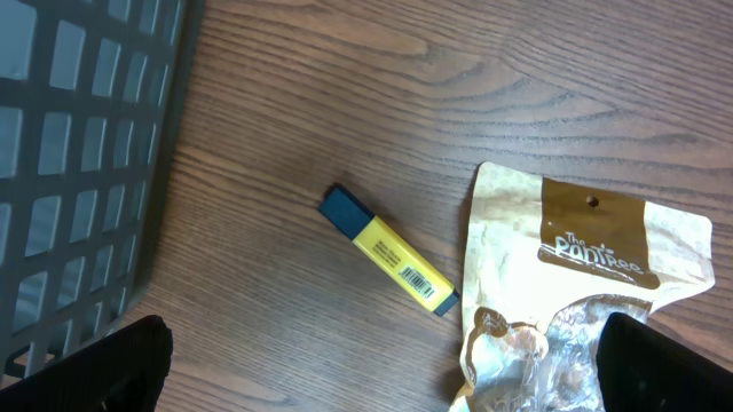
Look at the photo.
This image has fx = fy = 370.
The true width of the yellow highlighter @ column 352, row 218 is 0.9 inches.
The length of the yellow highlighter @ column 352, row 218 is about 4.5 inches.
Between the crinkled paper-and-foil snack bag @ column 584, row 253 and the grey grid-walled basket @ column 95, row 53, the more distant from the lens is the crinkled paper-and-foil snack bag.
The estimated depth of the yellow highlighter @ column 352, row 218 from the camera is 9.9 inches.
